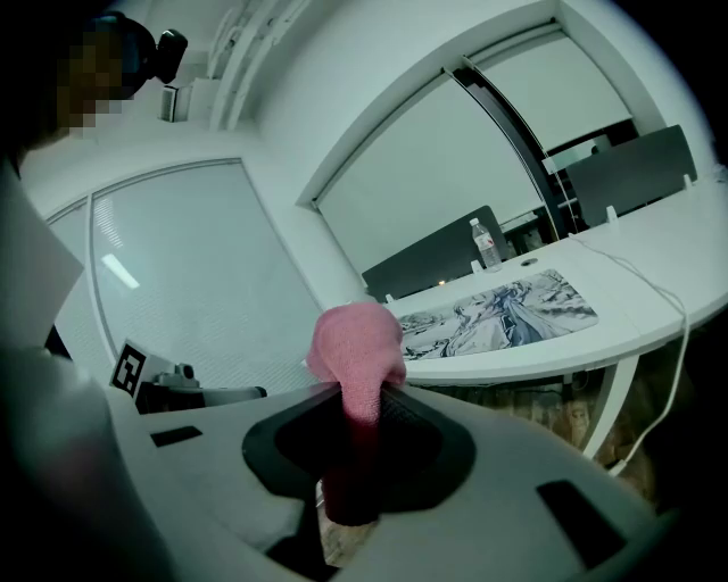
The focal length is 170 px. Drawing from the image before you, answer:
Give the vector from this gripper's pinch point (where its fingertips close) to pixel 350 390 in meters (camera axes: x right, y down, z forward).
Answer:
(0.000, 0.002, -0.015)

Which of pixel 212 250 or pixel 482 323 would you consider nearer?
pixel 482 323

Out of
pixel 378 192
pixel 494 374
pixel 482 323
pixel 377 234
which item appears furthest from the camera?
pixel 377 234

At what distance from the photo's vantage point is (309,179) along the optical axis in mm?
1060

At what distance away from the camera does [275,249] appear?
42.72 inches

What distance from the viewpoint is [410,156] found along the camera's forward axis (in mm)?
799

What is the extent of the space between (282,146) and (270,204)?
0.54 metres

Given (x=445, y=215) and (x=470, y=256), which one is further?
(x=445, y=215)

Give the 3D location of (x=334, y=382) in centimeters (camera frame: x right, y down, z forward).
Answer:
(-1.7, 5.4, 9.8)

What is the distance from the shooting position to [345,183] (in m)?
1.10

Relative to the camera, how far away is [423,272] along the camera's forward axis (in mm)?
871

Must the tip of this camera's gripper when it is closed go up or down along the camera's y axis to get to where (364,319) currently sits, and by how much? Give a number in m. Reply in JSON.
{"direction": "up", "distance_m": 0.035}

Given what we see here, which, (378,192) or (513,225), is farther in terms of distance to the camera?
(378,192)

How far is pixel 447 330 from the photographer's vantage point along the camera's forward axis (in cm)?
45.8

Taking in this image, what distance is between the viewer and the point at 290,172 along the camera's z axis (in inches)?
44.65

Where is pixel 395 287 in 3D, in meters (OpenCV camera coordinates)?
(0.189, -0.045, 1.019)

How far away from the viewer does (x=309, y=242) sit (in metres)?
1.25

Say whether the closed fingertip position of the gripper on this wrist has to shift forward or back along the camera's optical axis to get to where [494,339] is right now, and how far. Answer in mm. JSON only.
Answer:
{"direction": "forward", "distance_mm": 209}

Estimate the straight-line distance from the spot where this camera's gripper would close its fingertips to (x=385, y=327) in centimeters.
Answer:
3.9

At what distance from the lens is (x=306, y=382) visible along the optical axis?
957 millimetres

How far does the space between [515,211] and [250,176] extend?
1753mm

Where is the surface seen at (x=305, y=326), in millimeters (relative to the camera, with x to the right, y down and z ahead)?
(-376, 209, 1072)

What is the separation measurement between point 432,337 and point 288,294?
911 mm

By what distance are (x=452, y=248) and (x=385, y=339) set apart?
0.77 meters

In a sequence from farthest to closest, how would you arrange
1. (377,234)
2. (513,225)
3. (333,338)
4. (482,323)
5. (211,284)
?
(377,234)
(211,284)
(513,225)
(482,323)
(333,338)

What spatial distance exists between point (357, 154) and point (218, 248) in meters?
1.06

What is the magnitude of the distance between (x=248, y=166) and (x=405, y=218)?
4.288 ft
